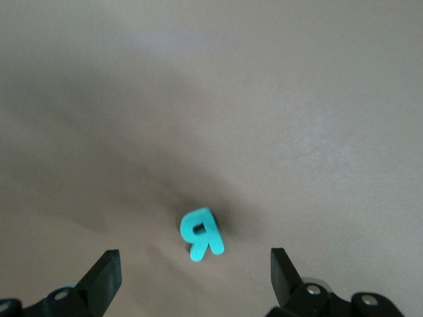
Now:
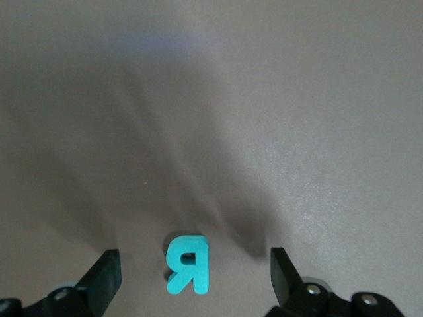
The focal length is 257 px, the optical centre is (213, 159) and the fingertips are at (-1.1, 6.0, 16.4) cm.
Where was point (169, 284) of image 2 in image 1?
[191, 254]
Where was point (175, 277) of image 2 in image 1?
[194, 247]
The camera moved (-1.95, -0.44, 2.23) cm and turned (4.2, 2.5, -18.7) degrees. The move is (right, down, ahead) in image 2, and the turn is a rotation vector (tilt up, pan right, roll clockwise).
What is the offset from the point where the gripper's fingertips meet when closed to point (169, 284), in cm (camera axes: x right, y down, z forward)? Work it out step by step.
Match in image 1: (191, 254)
Lens distortion: small
With the camera's turn undone = (191, 254) rotated by (-4.2, -2.5, 18.7) degrees = (145, 262)
Parallax in x = 145 - 169 = -24 px
Pixels from centre = 145 - 213 = -68 px
Depth = (focal length × move right - pixels from centre × move ahead) / parallax = (257 × (-1.95) - (-68) × 2.23) / (-24) = (-501.15 - (-151.64)) / (-24) = -349.51 / (-24) = 14.6 cm
Right of the camera = (x - centre x) × depth / focal length = (169 - 213) × 14.6 / 257 = -2.5 cm
Down from the camera = (y - centre y) × depth / focal length = (284 - 159) × 14.6 / 257 = 7.1 cm
Offset = (right, down, depth) - fingertips = (-2.5, 7.1, 14.6) - (-1.1, 6.0, 16.4) = (-1.4, 1.1, -1.8) cm
Would the fingertips close on that exact spot? yes
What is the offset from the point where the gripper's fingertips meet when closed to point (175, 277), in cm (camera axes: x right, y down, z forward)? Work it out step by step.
Match in image 1: (194, 247)
Lens distortion: small
With the camera's turn undone = (194, 247) rotated by (-4.2, -2.5, 18.7) degrees = (151, 256)
Parallax in x = 151 - 175 = -24 px
Pixels from centre = 151 - 213 = -62 px
Depth = (focal length × move right - pixels from centre × move ahead) / parallax = (257 × (-1.95) - (-62) × 2.23) / (-24) = (-501.15 - (-138.26)) / (-24) = -362.89 / (-24) = 15.1 cm
Right of the camera = (x - centre x) × depth / focal length = (175 - 213) × 15.1 / 257 = -2.2 cm
Down from the camera = (y - centre y) × depth / focal length = (277 - 159) × 15.1 / 257 = 6.9 cm
Offset = (right, down, depth) - fingertips = (-2.2, 6.9, 15.1) - (-1.1, 6.0, 16.4) = (-1.1, 0.9, -1.3) cm
Would the fingertips close on that exact spot? yes
